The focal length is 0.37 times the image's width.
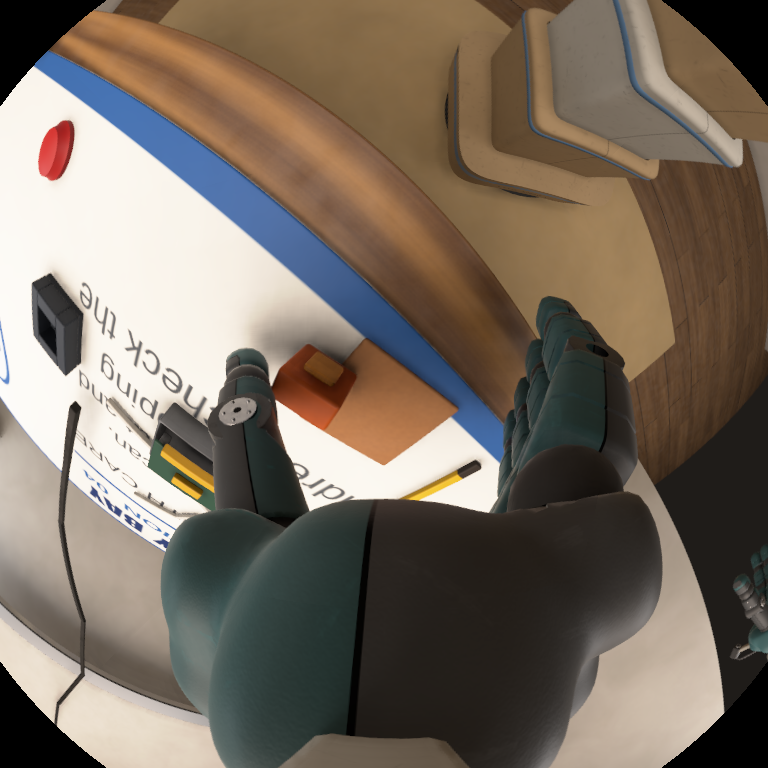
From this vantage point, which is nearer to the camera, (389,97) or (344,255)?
(344,255)

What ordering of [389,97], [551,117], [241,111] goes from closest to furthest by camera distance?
[241,111]
[551,117]
[389,97]

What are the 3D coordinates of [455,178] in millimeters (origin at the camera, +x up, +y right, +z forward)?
(652, 227, 724)

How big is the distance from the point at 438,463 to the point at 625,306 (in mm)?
1255

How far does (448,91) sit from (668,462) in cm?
298.8

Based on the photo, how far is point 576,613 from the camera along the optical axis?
0.022m

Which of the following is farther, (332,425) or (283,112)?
(332,425)

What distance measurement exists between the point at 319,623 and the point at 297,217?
0.615 ft

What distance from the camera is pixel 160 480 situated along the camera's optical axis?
0.343 metres

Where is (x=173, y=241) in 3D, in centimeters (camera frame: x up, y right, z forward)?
(10.4, -15.4, 15.0)

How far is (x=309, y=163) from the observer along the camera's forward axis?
0.132 metres

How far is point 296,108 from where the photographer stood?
10.9cm

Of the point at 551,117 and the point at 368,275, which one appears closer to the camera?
the point at 368,275

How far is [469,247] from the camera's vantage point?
0.160 meters

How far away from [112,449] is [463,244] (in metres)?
0.566

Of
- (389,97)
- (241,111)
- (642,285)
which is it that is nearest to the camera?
(241,111)

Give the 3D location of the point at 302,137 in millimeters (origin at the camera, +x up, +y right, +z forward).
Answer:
(148, -49, 121)

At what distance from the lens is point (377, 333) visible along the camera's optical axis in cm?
19.1

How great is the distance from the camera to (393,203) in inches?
5.78

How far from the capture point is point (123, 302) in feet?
0.577

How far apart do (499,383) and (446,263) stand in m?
0.106

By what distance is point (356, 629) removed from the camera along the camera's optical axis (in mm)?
19

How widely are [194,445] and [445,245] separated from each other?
0.277 m
